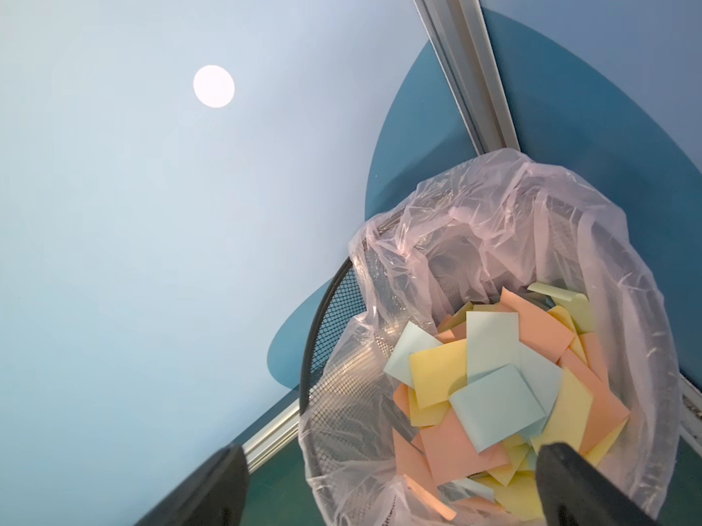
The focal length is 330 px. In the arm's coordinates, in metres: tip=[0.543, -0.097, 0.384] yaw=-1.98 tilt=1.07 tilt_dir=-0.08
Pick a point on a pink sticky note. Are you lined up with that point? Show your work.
Pink sticky note: at (455, 460)
Where the gripper would land if it went straight down: (532, 486)
Gap right in the picture ~ -0.059 m
Gap up in the picture ~ 0.018 m
Picture right, in the arm's axes = (cos(yaw), sin(yaw)) = (cos(-1.98), sin(-1.98)) = (-0.398, -0.917)
Picture up, in the arm's axes = (-sin(yaw), cos(yaw)) = (0.917, -0.398)
Move = gap right * picture right + gap up * picture up = -0.059 * (-0.398, -0.917) + 0.018 * (0.917, -0.398) = (0.040, 0.047) m
New position = tip + move = (0.543, -0.097) + (0.040, 0.047) = (0.583, -0.050) m
Distance to move = sqrt(0.040**2 + 0.047**2) = 0.062 m
Lined up (within 0.02 m)? 0.062 >= 0.02, so no
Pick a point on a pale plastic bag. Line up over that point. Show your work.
Pale plastic bag: at (508, 221)
Where the gripper would land if it went straight down: (532, 486)
Gap right in the picture ~ 0.036 m, ignoring height (the point only appears left of the landing spot because of the viewpoint)
Gap up in the picture ~ 0.150 m
Picture right, in the arm's axes = (cos(yaw), sin(yaw)) = (cos(-1.98), sin(-1.98)) = (-0.398, -0.917)
Picture up, in the arm's axes = (-sin(yaw), cos(yaw)) = (0.917, -0.398)
Move = gap right * picture right + gap up * picture up = 0.036 * (-0.398, -0.917) + 0.150 * (0.917, -0.398) = (0.123, -0.093) m
New position = tip + move = (0.543, -0.097) + (0.123, -0.093) = (0.666, -0.190) m
Distance to move = sqrt(0.123**2 + (-0.093)**2) = 0.154 m
Lined up before moving (within 0.02 m)? 0.154 >= 0.02, so no
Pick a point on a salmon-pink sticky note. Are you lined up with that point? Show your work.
Salmon-pink sticky note: at (607, 413)
Where the gripper would land if it went straight down: (532, 486)
Gap right in the picture ~ 0.066 m
Gap up in the picture ~ 0.045 m
Picture right, in the arm's axes = (cos(yaw), sin(yaw)) = (cos(-1.98), sin(-1.98)) = (-0.398, -0.917)
Picture up, in the arm's axes = (-sin(yaw), cos(yaw)) = (0.917, -0.398)
Move = gap right * picture right + gap up * picture up = 0.066 * (-0.398, -0.917) + 0.045 * (0.917, -0.398) = (0.015, -0.078) m
New position = tip + move = (0.543, -0.097) + (0.015, -0.078) = (0.558, -0.175) m
Distance to move = sqrt(0.015**2 + (-0.078)**2) = 0.079 m
Lined up (within 0.02 m)? 0.079 >= 0.02, so no
